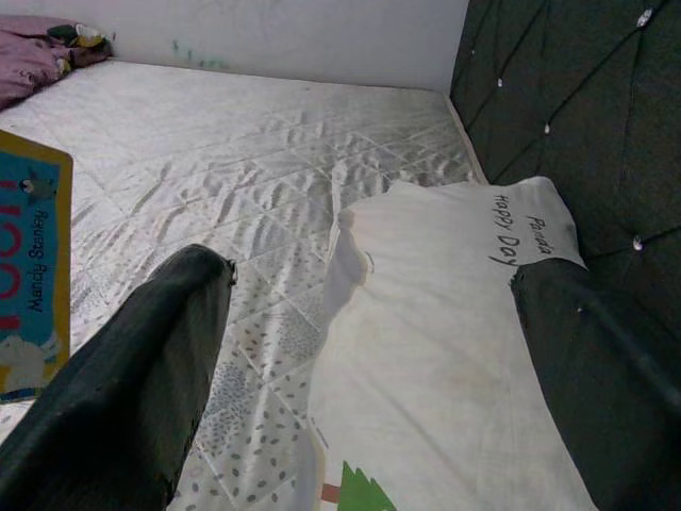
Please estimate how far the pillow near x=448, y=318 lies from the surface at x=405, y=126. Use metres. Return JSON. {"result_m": 0.828}
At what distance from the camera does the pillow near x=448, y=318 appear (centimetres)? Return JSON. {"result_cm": 36.8}
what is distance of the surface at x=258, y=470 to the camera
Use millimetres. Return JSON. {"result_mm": 428}
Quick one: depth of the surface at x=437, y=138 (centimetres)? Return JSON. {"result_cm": 104.8}
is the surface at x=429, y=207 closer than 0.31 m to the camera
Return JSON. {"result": false}
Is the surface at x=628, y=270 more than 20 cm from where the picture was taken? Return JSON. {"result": true}
